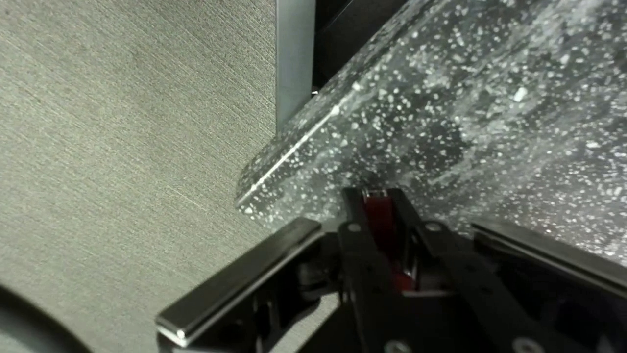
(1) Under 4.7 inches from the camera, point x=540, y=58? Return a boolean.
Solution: False
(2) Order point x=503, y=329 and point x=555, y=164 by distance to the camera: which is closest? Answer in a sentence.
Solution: Between point x=555, y=164 and point x=503, y=329, the nearer to the camera turns out to be point x=503, y=329.
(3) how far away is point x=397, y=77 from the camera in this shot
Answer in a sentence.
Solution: Point x=397, y=77 is at a depth of 6.2 inches.
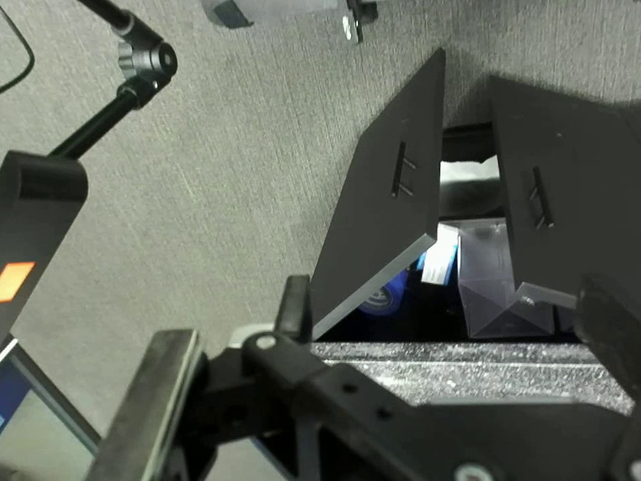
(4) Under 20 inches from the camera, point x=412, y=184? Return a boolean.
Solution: False
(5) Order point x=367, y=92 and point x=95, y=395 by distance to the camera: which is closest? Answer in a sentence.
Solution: Between point x=95, y=395 and point x=367, y=92, the nearer to the camera turns out to be point x=367, y=92.
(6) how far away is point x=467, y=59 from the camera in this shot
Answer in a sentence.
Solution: Point x=467, y=59 is at a depth of 47.3 inches.
